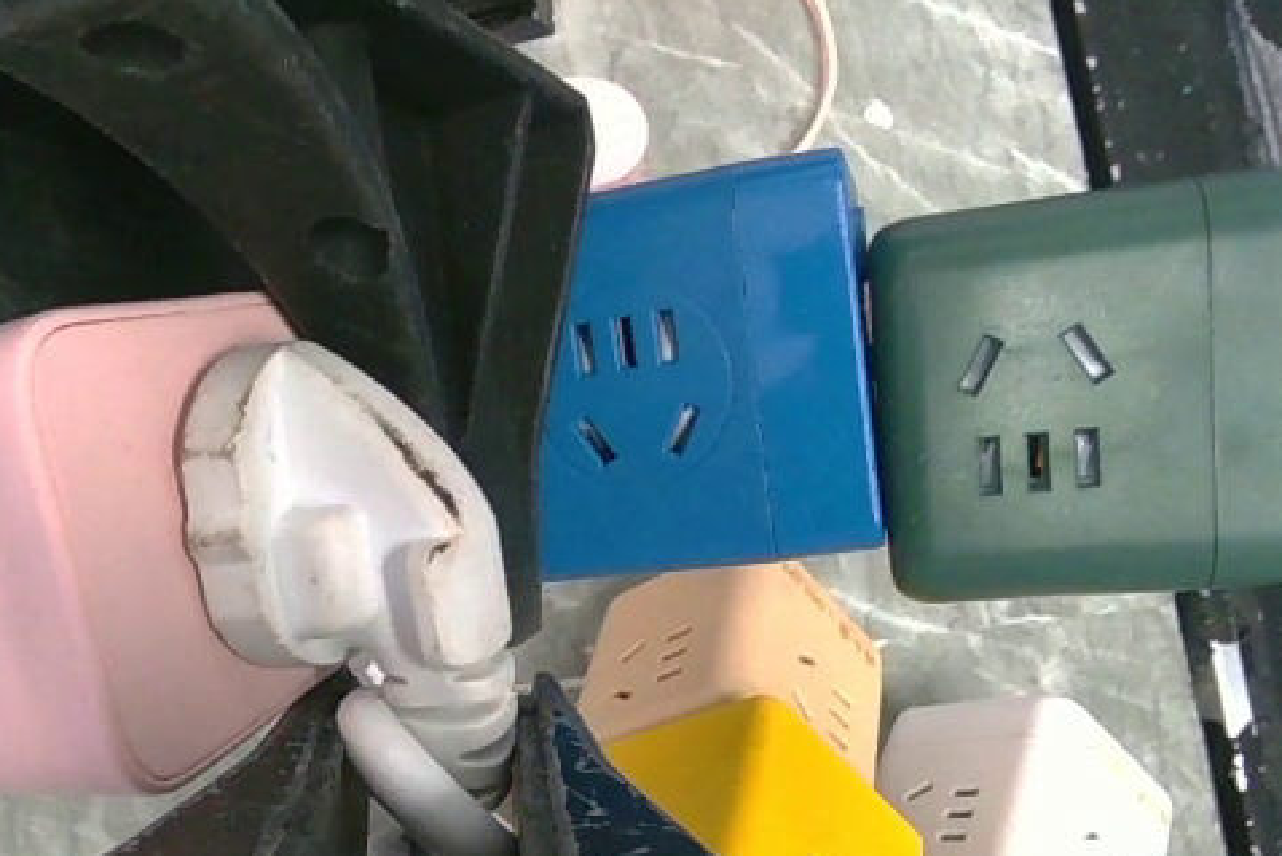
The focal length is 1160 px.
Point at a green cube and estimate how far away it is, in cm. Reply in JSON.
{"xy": [1103, 323], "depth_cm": 15.5}
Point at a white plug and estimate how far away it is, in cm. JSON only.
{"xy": [1031, 800], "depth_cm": 28.5}
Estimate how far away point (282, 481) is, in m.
0.11
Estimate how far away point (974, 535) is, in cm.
16.3
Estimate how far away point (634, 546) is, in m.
0.18
